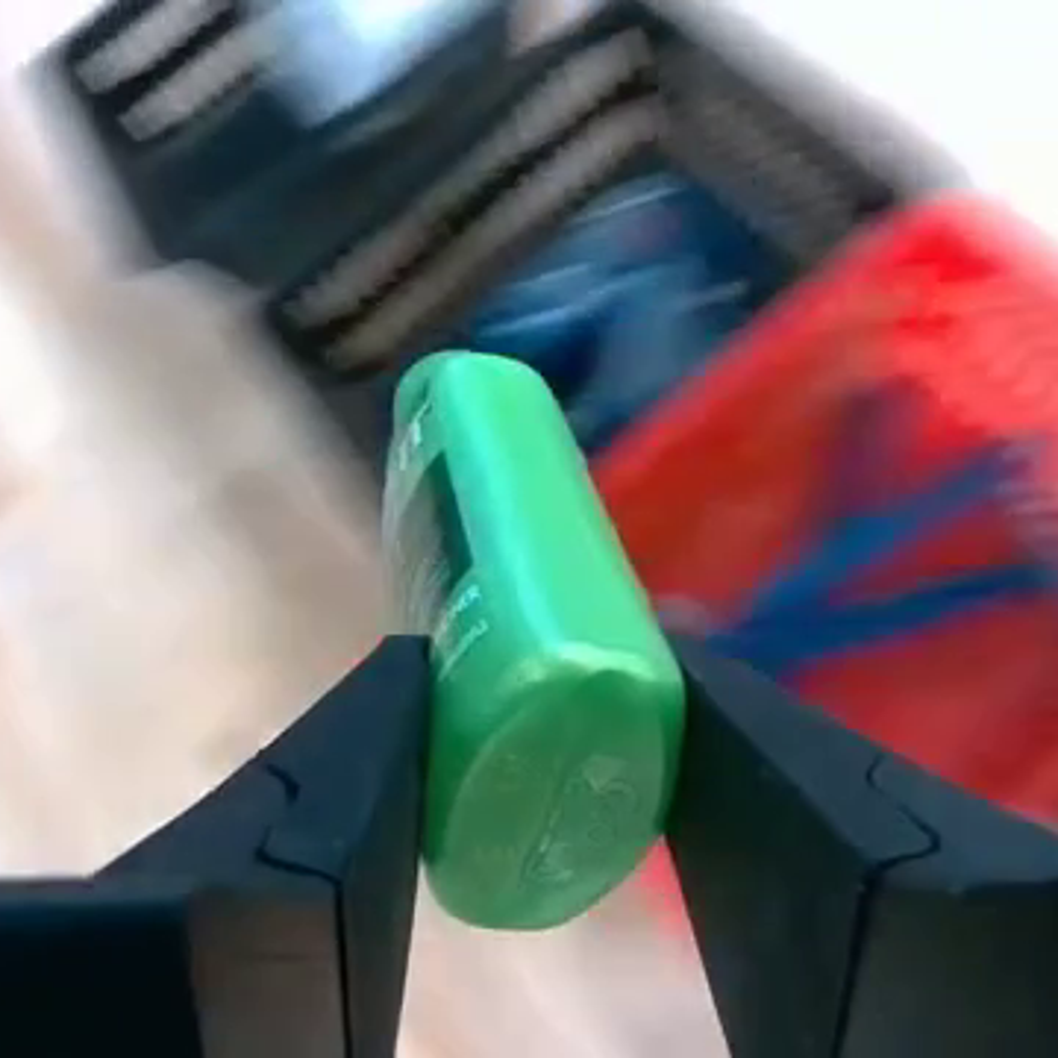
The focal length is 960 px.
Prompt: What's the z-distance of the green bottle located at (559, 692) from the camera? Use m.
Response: around 0.084 metres

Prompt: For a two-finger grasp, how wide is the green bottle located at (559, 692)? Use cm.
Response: around 2.1 centimetres

